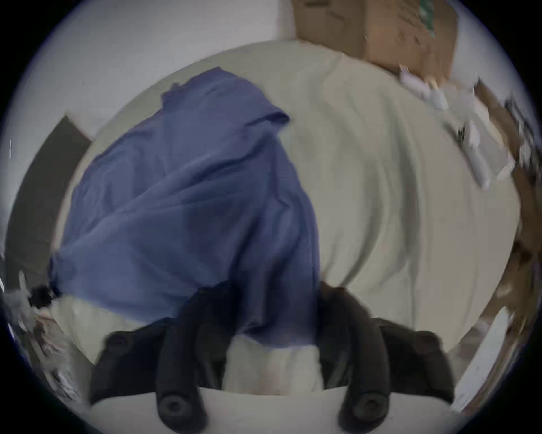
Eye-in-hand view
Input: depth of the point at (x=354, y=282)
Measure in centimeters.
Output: 9.9
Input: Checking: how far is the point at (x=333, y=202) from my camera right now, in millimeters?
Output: 121
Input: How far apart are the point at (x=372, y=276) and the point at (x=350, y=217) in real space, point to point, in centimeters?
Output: 4.8
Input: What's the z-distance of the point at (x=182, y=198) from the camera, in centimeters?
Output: 19.2
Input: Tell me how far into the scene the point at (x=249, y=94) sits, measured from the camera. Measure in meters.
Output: 0.243
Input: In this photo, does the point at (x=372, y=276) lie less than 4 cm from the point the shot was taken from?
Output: no
